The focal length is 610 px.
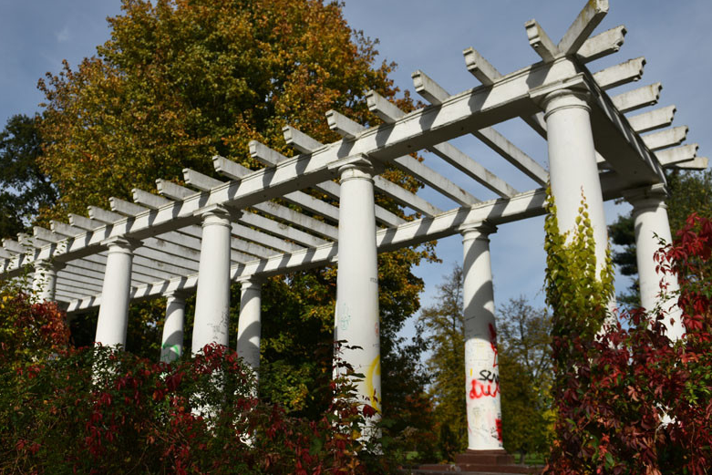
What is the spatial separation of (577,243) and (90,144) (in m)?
25.2

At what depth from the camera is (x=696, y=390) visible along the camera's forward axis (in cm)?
639

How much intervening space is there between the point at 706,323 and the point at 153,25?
1173 inches

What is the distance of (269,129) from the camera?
89.4 ft

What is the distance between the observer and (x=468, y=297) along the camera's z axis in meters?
15.6

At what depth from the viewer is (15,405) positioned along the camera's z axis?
8046 mm

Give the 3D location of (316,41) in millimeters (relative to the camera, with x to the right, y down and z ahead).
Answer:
(-1776, -8760, 27668)

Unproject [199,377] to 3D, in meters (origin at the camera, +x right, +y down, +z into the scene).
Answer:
(-2.18, 1.95, 8.42)

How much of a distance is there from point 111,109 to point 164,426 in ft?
87.6

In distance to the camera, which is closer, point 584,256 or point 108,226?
point 584,256

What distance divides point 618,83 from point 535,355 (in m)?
28.3

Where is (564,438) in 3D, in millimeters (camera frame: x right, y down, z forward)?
(2387, 2301, 7099)

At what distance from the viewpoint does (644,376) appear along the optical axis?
22.1 feet

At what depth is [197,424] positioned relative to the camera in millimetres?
7873

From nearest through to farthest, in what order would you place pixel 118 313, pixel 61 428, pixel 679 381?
pixel 679 381 < pixel 61 428 < pixel 118 313

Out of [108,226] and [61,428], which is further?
[108,226]

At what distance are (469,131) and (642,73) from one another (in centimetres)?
309

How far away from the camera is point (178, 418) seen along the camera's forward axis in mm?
7826

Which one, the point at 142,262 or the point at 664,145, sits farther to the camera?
the point at 142,262

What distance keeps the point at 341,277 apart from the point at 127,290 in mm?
9405

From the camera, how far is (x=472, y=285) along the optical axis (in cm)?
1559

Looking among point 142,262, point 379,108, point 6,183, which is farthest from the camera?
point 6,183

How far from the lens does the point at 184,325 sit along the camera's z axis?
26.7m
